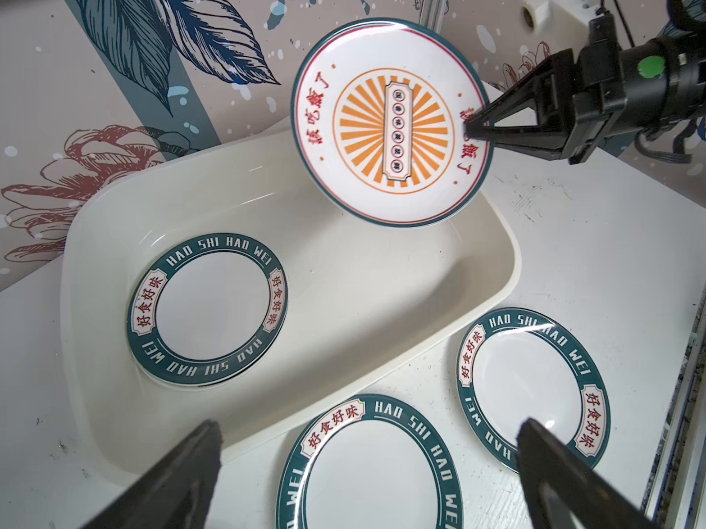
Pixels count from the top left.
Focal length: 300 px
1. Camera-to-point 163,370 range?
It's roughly 34.3cm from the lens.
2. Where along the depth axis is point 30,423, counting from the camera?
33.9cm.
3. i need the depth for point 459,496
The camera is 30.0cm from point 459,496.
